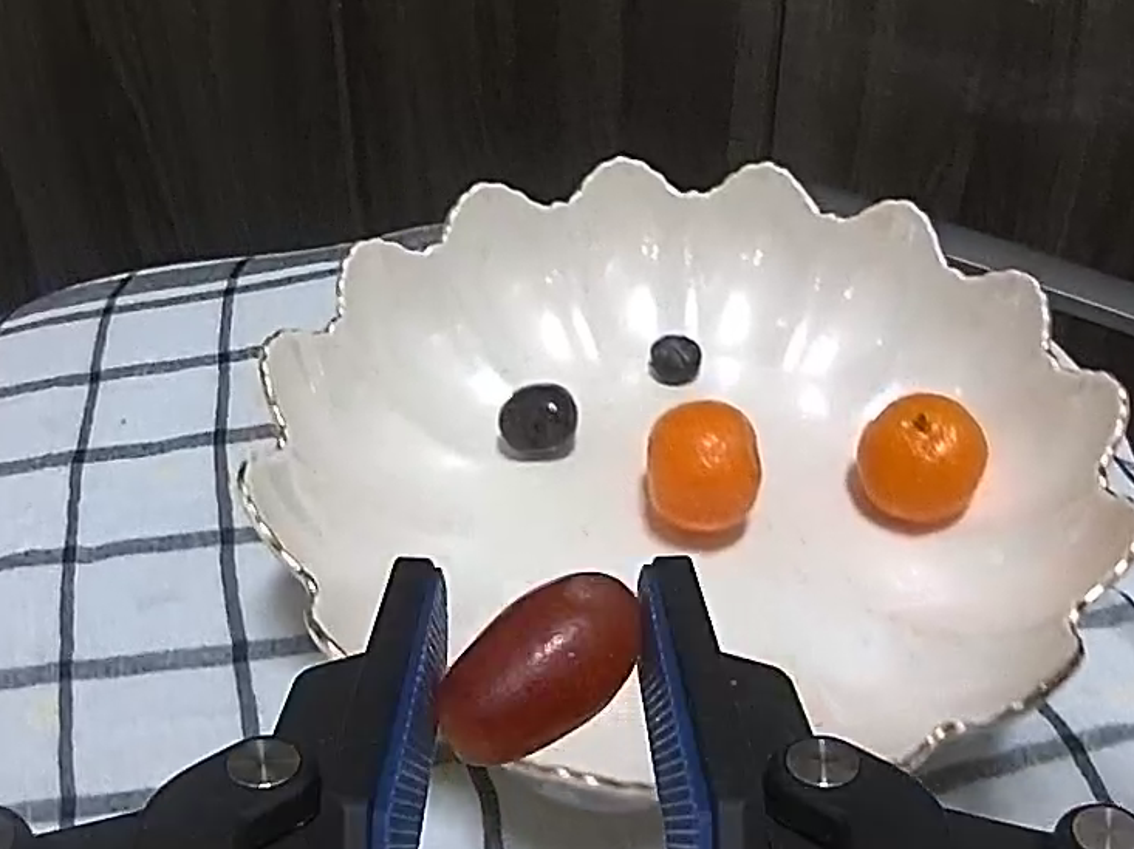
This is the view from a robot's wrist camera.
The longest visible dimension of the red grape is 30 mm.
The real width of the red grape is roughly 17 mm.
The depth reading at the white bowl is 357 mm.
